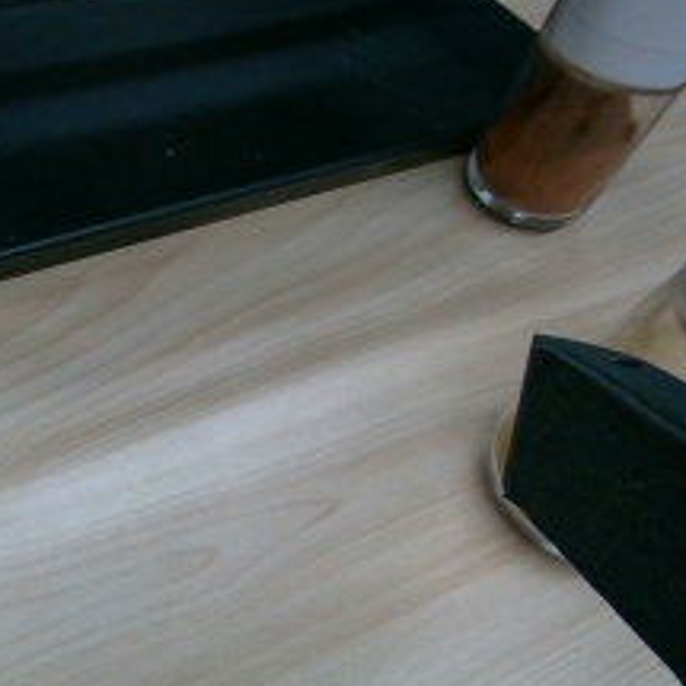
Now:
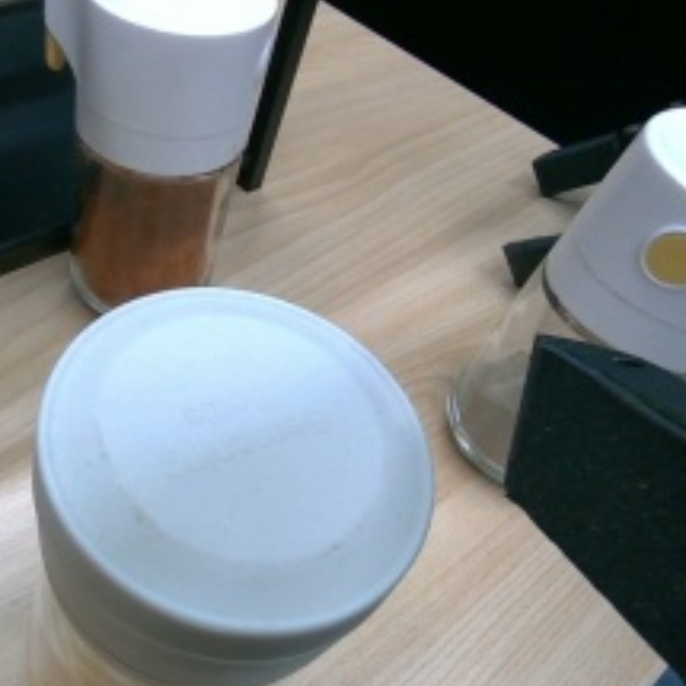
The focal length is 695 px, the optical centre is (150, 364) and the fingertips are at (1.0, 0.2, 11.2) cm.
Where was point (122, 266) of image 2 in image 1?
[532, 169]
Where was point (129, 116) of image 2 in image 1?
[616, 25]
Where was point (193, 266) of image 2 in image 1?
[596, 177]
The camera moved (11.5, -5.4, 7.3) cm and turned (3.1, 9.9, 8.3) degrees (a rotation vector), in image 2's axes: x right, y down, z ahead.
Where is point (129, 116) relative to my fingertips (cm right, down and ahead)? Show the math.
In image 1: (616, 25)
Lens distortion: small
Without the rotation = (616, 25) rotated by (-3.1, -9.9, -8.3) degrees = (407, 48)
Parallax in x = 407 − 129 = 278 px
Pixels from centre = 407 − 150 = 257 px
Depth = (focal length × move right − pixels from centre × move ahead) / parallax = (695 × 11.5 − 257 × 7.3) / 278 = (7992.5 − 1876.1) / 278 = 6116.4 / 278 = 22.0 cm
Right of the camera = (x − centre x) × depth / focal length = (129 − 150) × 22.0 / 695 = -0.7 cm
Down from the camera = (y − centre y) × depth / focal length = (116 − 364) × 22.0 / 695 = -7.9 cm
Offset = (right, down, depth) − fingertips = (-0.7, -7.9, 22.0) − (1.0, 0.2, 11.2) = (-1.7, -8.1, 10.8) cm
Between the fingers? no
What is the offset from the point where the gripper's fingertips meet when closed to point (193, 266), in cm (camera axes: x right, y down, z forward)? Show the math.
In image 1: (596, 177)
Lens distortion: small
Without the rotation = (596, 177) rotated by (-3.1, -9.9, -8.3) degrees = (413, 183)
Parallax in x = 413 − 193 = 220 px
Pixels from centre = 413 − 150 = 263 px
Depth = (focal length × move right − pixels from centre × move ahead) / parallax = (695 × 11.5 − 263 × 7.3) / 220 = (7992.5 − 1919.9) / 220 = 6072.6 / 220 = 27.6 cm
Right of the camera = (x − centre x) × depth / focal length = (193 − 150) × 27.6 / 695 = 1.7 cm
Down from the camera = (y − centre y) × depth / focal length = (266 − 364) × 27.6 / 695 = -3.9 cm
Offset = (right, down, depth) − fingertips = (1.7, -3.9, 27.6) − (1.0, 0.2, 11.2) = (0.7, -4.1, 16.4) cm
Between the fingers? no
